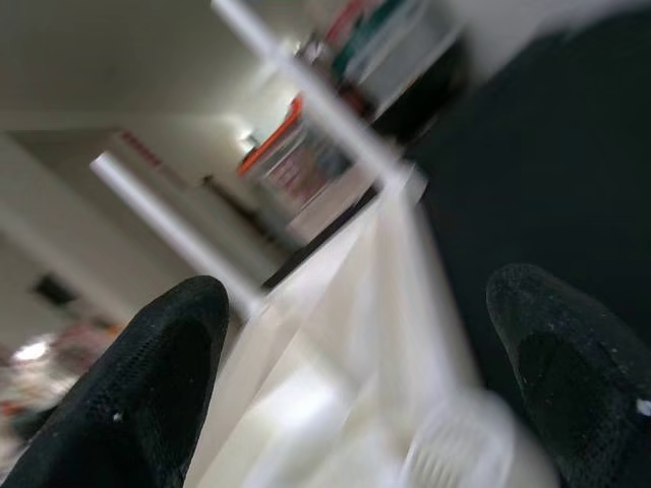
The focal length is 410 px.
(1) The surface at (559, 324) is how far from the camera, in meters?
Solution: 0.071 m.
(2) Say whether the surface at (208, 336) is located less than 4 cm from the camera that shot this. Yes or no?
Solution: No.
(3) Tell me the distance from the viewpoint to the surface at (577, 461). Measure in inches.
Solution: 2.7 in.
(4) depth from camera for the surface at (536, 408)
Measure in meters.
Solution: 0.079 m.
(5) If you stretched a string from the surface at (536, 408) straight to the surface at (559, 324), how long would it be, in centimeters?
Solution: 1.9 cm.
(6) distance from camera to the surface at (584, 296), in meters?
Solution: 0.076 m.
